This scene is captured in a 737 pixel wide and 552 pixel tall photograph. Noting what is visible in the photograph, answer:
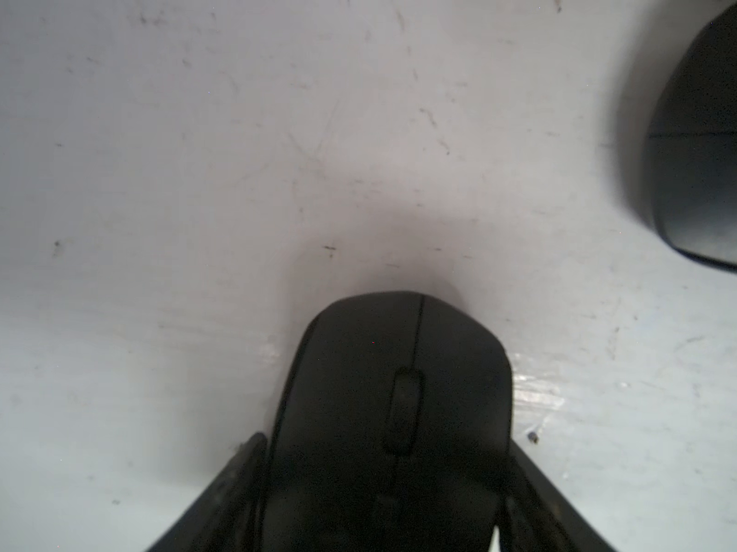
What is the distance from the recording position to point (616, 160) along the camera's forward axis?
76 mm

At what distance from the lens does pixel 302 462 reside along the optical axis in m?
0.07

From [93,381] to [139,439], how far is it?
2.2cm

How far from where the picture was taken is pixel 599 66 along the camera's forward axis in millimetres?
72

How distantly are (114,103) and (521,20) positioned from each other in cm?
10.2

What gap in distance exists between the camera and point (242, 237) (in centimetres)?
8.5

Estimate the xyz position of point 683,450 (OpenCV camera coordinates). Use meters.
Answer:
(0.096, 0.050, 0.093)

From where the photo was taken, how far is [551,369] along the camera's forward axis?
89 mm

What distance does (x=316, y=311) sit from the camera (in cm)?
8.9

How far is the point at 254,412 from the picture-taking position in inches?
3.80

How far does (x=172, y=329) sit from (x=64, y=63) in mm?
69

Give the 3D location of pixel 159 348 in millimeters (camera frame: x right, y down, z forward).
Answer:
(-61, 20, 93)

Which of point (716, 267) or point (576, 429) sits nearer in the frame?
point (716, 267)

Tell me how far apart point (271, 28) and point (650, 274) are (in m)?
0.11

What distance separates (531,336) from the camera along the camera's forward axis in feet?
0.29

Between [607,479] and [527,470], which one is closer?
[527,470]
